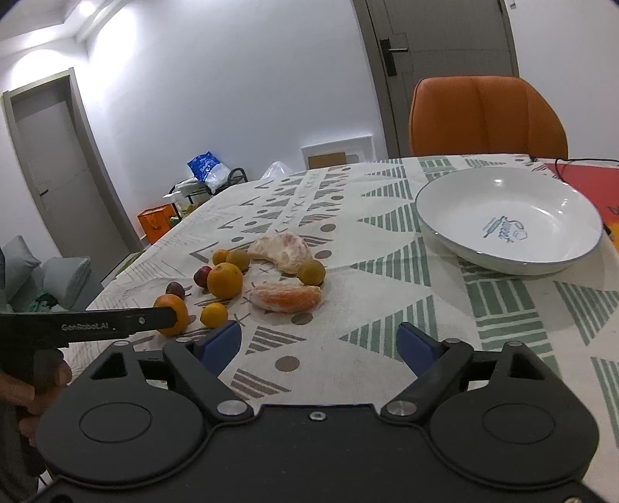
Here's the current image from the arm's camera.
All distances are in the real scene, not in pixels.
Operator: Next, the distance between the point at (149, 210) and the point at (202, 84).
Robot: 1272 millimetres
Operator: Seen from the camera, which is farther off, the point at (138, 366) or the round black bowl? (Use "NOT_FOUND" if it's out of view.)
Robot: NOT_FOUND
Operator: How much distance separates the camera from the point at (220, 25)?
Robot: 1376 millimetres
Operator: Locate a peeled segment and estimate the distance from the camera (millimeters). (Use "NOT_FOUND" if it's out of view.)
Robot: (286, 296), 247 millimetres
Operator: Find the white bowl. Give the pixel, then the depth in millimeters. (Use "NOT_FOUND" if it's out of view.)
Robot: (506, 217), 277 millimetres
